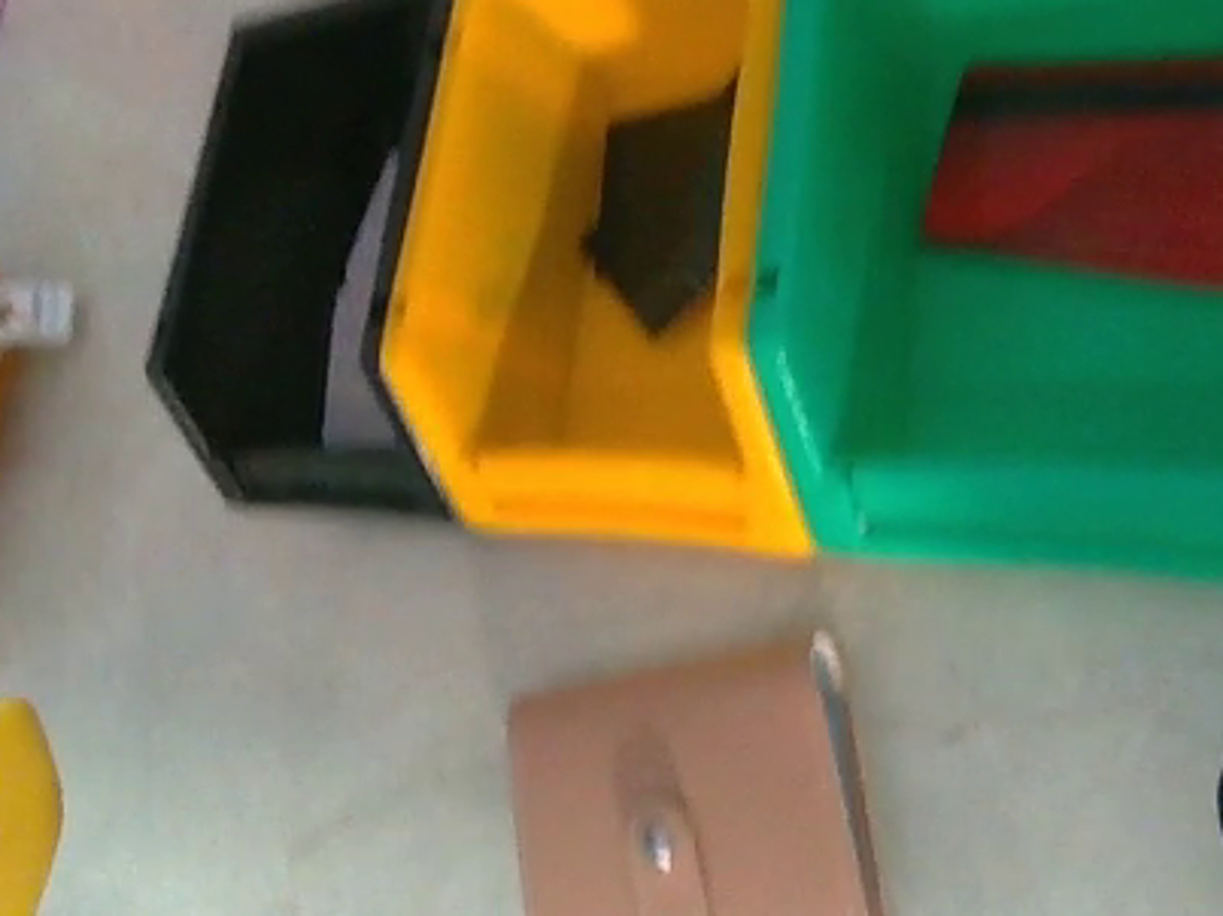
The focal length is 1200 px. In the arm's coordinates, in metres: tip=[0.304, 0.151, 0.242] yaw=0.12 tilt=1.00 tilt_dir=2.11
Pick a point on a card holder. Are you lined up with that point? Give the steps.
Card holder: at (690, 820)
Where the gripper would land, going straight down: (1185, 807)
Error right in the picture ≈ -0.118 m
Error up in the picture ≈ -0.001 m
Picture right, in the arm's axes = (cos(yaw), sin(yaw)) = (cos(0.12), sin(0.12)) = (0.993, 0.120)
Picture up, in the arm's axes = (-sin(yaw), cos(yaw)) = (-0.120, 0.993)
Move = error right × picture right + error up × picture up = -0.118 × (0.993, 0.120) + (-0.001) × (-0.120, 0.993) = (-0.117, -0.015) m
New position = tip + move = (0.304, 0.151) + (-0.117, -0.015) = (0.187, 0.136) m
Distance to move = √((-0.117)² + (-0.015)²) = 0.118 m
Lined up (within 0.02 m)? 0.118 ≥ 0.02, so no
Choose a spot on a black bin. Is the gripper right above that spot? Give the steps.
Black bin: at (301, 198)
Where the gripper would land, going straight down: (1185, 807)
Error right in the picture ≈ -0.272 m
Error up in the picture ≈ 0.224 m
Picture right, in the arm's axes = (cos(yaw), sin(yaw)) = (cos(0.12), sin(0.12)) = (0.993, 0.120)
Picture up, in the arm's axes = (-sin(yaw), cos(yaw)) = (-0.120, 0.993)
Move = error right × picture right + error up × picture up = -0.272 × (0.993, 0.120) + 0.224 × (-0.120, 0.993) = (-0.297, 0.190) m
New position = tip + move = (0.304, 0.151) + (-0.297, 0.190) = (0.007, 0.341) m
Distance to move = √((-0.297)² + 0.190²) = 0.353 m
Lined up (within 0.02 m)? 0.353 ≥ 0.02, so no
